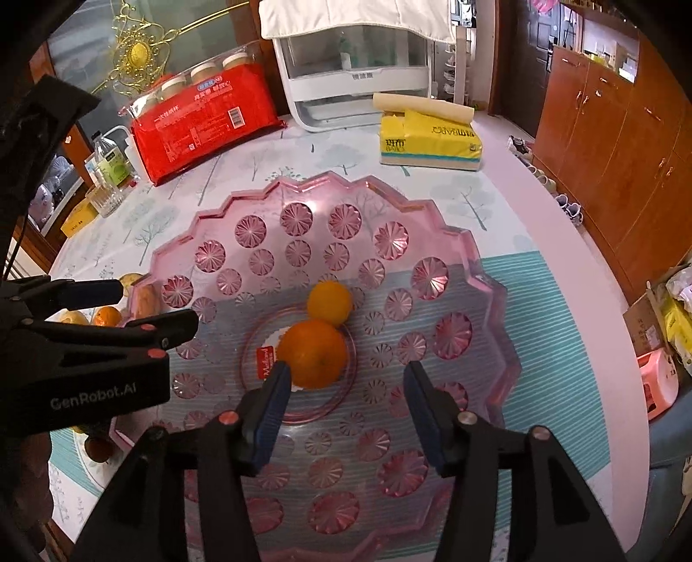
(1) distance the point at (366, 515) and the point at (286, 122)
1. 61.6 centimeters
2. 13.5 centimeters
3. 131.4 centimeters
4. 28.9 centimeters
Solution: 1
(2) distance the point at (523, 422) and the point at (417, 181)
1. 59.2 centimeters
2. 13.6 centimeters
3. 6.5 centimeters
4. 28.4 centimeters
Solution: 4
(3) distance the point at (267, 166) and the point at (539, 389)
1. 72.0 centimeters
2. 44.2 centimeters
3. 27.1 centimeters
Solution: 2
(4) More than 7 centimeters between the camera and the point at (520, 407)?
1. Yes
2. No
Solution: 1
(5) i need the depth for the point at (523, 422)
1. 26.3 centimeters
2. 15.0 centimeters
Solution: 2
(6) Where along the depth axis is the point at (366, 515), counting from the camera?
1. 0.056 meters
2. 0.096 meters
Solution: 2
